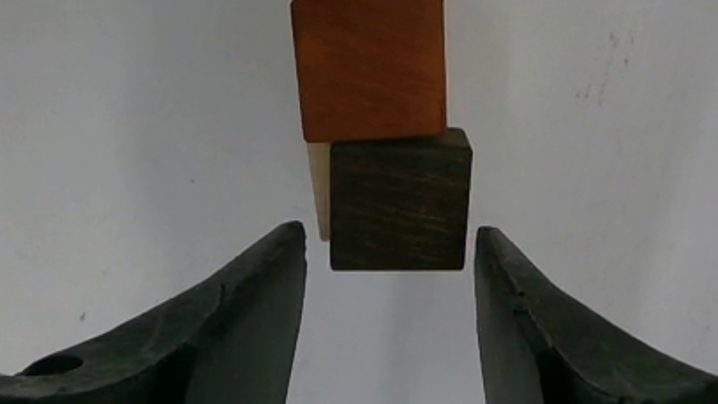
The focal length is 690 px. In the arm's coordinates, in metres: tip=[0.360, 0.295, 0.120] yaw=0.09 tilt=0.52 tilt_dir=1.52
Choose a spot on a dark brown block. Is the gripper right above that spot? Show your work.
Dark brown block: pixel (399, 200)
Going straight down, the gripper lands at: (388, 239)
Error right in the picture ≈ 0.003 m
Error up in the picture ≈ 0.009 m
Picture right, in the arm's axes = (cos(yaw), sin(yaw)) = (cos(0.09), sin(0.09)) = (0.996, 0.090)
Picture up, in the arm's axes = (-sin(yaw), cos(yaw)) = (-0.090, 0.996)
Move = error right × picture right + error up × picture up = 0.003 × (0.996, 0.090) + 0.009 × (-0.090, 0.996) = (0.002, 0.009) m
New position = tip + move = (0.360, 0.295) + (0.002, 0.009) = (0.362, 0.304) m
Distance to move = √(0.002² + 0.009²) = 0.009 m
Lined up (within 0.02 m)? 0.009 < 0.02, so yes
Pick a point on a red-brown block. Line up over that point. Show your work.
Red-brown block: pixel (367, 62)
Going straight down, the gripper lands at: (388, 239)
Error right in the picture ≈ -0.004 m
Error up in the picture ≈ 0.038 m
Picture right, in the arm's axes = (cos(yaw), sin(yaw)) = (cos(0.09), sin(0.09)) = (0.996, 0.090)
Picture up, in the arm's axes = (-sin(yaw), cos(yaw)) = (-0.090, 0.996)
Move = error right × picture right + error up × picture up = -0.004 × (0.996, 0.090) + 0.038 × (-0.090, 0.996) = (-0.007, 0.037) m
New position = tip + move = (0.360, 0.295) + (-0.007, 0.037) = (0.353, 0.332) m
Distance to move = √((-0.007)² + 0.037²) = 0.038 m
Lined up before moving (within 0.02 m)? 0.038 ≥ 0.02, so no
